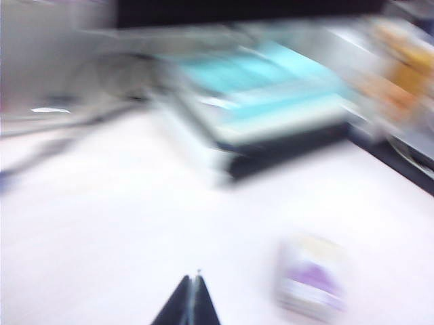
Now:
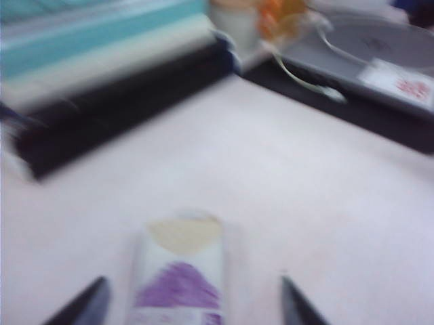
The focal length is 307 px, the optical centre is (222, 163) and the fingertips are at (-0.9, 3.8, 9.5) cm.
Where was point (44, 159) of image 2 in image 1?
[236, 176]
